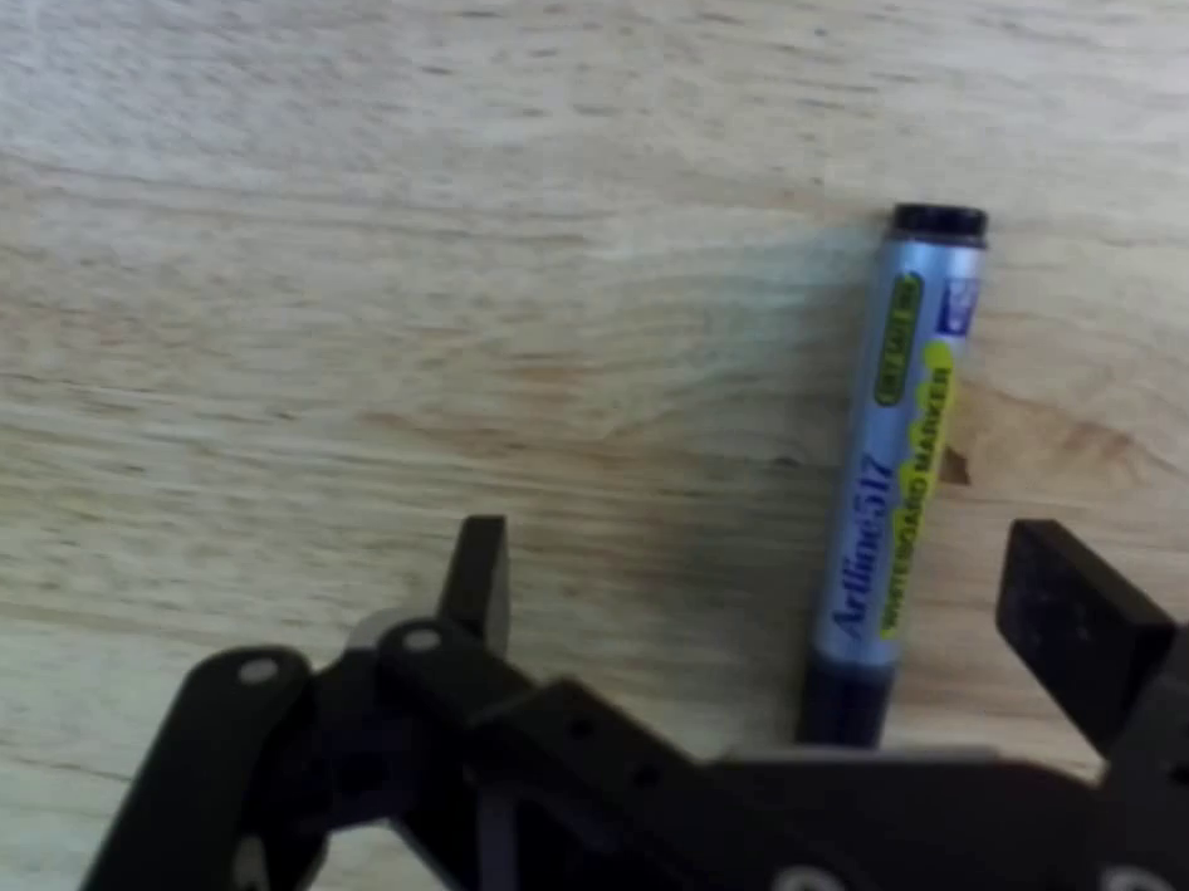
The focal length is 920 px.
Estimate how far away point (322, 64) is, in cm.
18.2
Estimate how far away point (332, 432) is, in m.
0.201
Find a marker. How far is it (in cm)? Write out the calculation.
Location: (926, 285)
Opposite edges: (843, 466), (934, 485)
Span in the image = √((934 − 843)² + (485 − 466)²) = 93 px
Real span ≈ 1.7 cm
Depth = focal length × real span / span in the image = 920 × 1.7 / 93 = 16.8 cm
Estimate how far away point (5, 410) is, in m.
0.206
